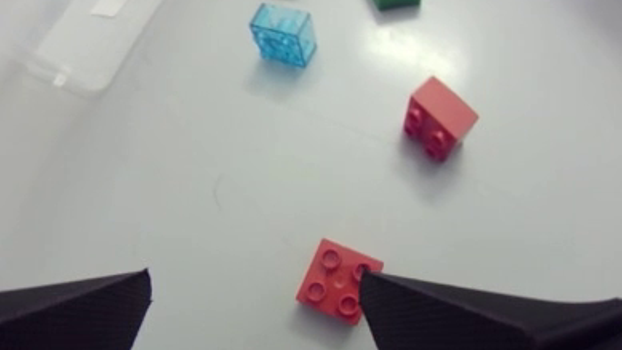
Ranking the spot at x=183, y=344 and the spot at x=119, y=208 by distance from the camera, which comes out farther?
=> spot at x=119, y=208
Find the distance between the light blue brick seen at x=282, y=34 and the camera. [inches] Leave out the unit.
=> 7.6
Work out how far the spot at x=234, y=243 is from the light blue brick seen at x=282, y=34. [inches] Leave out the unit.
=> 4.7
Please tell me the depth of the spot at x=93, y=190 as seen from the camera. [inches] Leave out the unit.
=> 8.3
Give the depth of the spot at x=234, y=243 relative to the camera. [inches] Leave out the unit.
=> 7.5
Straight-line distance, the spot at x=418, y=195 to the spot at x=183, y=344? [inches] Leave out the unit.
=> 5.9
